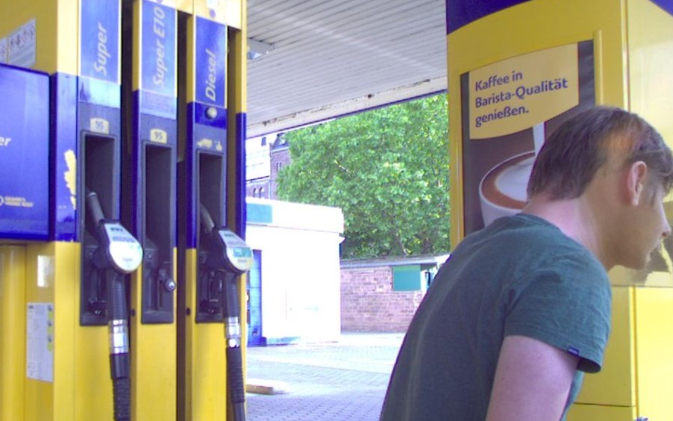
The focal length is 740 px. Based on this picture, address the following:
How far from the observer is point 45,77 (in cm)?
136

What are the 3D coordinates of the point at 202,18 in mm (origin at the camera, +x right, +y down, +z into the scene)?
(-293, -408, 1643)

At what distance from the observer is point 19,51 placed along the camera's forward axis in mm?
1332

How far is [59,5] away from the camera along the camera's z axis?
5.33 ft

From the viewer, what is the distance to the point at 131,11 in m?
1.47

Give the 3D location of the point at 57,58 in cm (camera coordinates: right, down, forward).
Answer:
(-53, -28, 138)

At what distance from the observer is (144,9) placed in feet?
4.93

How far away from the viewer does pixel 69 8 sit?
1653mm

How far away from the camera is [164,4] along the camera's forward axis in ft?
5.17

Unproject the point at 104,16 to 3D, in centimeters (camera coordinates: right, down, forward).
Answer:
(-54, -44, 170)

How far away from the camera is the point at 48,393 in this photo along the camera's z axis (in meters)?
10.2

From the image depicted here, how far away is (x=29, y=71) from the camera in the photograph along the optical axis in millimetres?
1326
